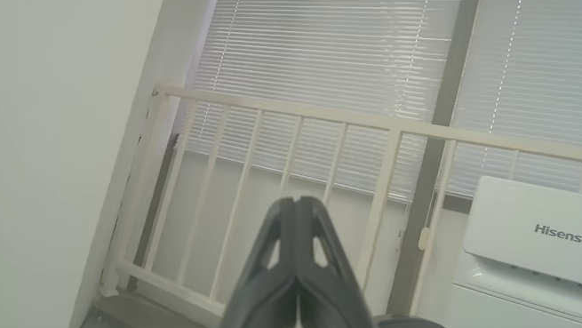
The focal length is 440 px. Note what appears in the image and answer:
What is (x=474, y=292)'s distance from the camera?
1.495 feet

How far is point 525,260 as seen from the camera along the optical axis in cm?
43.8

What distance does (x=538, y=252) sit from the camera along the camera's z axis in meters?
0.435

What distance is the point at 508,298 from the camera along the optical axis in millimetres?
439
